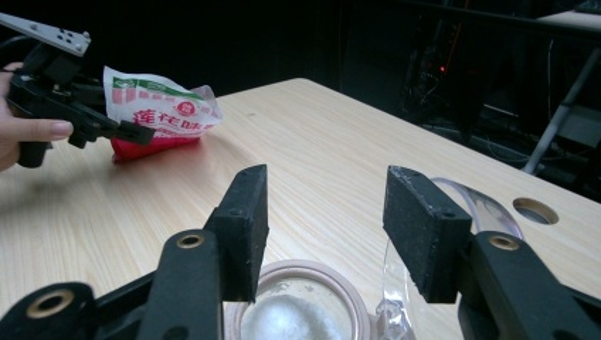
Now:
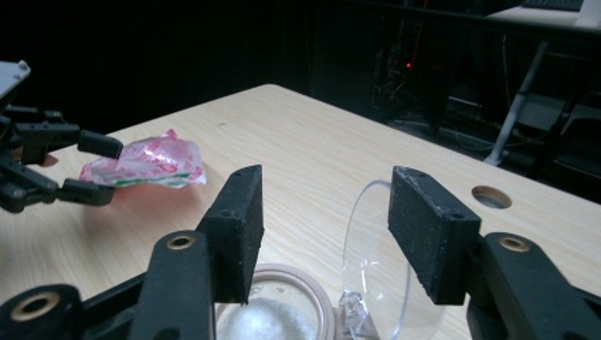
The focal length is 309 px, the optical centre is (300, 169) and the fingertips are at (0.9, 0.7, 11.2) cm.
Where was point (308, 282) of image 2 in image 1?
[341, 283]
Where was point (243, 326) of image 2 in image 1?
[268, 323]
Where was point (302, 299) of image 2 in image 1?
[333, 301]
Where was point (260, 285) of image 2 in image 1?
[288, 282]
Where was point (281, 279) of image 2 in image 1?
[311, 277]
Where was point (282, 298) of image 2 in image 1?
[310, 297]
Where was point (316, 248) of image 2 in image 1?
[344, 248]
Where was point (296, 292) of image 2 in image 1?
[327, 293]
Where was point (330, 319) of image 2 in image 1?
[366, 326]
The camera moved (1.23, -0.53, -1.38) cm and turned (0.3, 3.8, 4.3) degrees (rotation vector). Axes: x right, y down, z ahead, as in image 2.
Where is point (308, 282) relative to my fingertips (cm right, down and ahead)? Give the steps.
Match in image 1: (341, 283)
Lens distortion: small
Corrected for the turn = (341, 283) rotated by (-0.3, -3.8, -4.3) degrees = (329, 281)
Disparity in x = 329 - 308 = 21 px
Pixels from centre = 329 - 300 = 29 px
Depth = (focal length * move right - pixels from centre * move ahead) / disparity = (309 * 1.23 - 29 * (-1.38)) / 21 = (380.07 - (-40.02)) / 21 = 420.09 / 21 = 20.0 cm
Right of the camera = (x - centre x) * depth / focal length = (308 - 300) * 20.0 / 309 = 0.5 cm
Down from the camera = (y - centre y) * depth / focal length = (282 - 169) * 20.0 / 309 = 7.3 cm
Offset = (right, down, depth) - fingertips = (0.5, 7.3, 20.0) - (0.9, 0.7, 11.2) = (-0.4, 6.6, 8.8) cm
Is that point where the fingertips would close? no
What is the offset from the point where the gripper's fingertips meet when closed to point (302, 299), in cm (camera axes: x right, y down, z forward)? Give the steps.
Match in image 1: (333, 301)
Lens distortion: small
Corrected for the turn = (333, 301) rotated by (-0.3, -3.8, -4.3) degrees = (322, 300)
Disparity in x = 322 - 302 = 20 px
Pixels from centre = 322 - 300 = 22 px
Depth = (focal length * move right - pixels from centre * move ahead) / disparity = (309 * 1.23 - 22 * (-1.38)) / 20 = (380.07 - (-30.36)) / 20 = 410.43 / 20 = 20.5 cm
Right of the camera = (x - centre x) * depth / focal length = (302 - 300) * 20.5 / 309 = 0.1 cm
Down from the camera = (y - centre y) * depth / focal length = (299 - 169) * 20.5 / 309 = 8.6 cm
Offset = (right, down, depth) - fingertips = (0.1, 8.6, 20.5) - (0.9, 0.7, 11.2) = (-0.8, 7.9, 9.3) cm
Is that point where the fingertips would close? no
